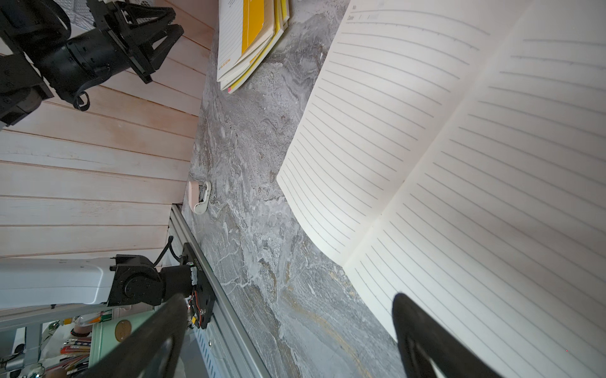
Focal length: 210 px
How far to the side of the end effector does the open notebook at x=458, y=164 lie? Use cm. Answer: right by 10.8
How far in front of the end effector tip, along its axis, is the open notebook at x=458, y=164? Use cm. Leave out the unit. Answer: 6.7
